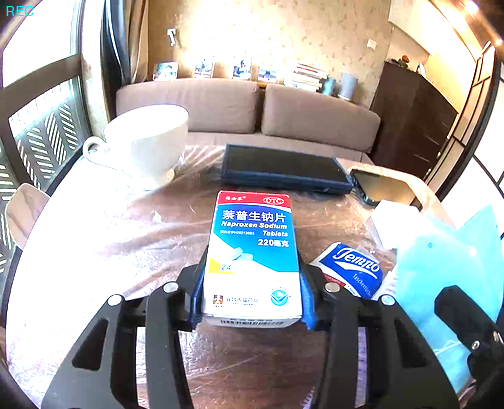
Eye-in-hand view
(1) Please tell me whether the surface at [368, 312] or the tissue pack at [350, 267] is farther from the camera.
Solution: the tissue pack at [350, 267]
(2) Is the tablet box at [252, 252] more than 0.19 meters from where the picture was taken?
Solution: no
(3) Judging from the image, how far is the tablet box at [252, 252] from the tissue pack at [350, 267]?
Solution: 0.072 meters
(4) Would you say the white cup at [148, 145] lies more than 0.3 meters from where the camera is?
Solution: no
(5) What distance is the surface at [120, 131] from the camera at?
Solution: 0.149 meters
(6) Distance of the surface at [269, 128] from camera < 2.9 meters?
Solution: yes
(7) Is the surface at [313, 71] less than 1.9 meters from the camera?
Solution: yes
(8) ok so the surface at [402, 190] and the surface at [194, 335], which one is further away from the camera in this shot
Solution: the surface at [402, 190]
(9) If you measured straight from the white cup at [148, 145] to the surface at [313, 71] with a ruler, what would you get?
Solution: 1.351 meters
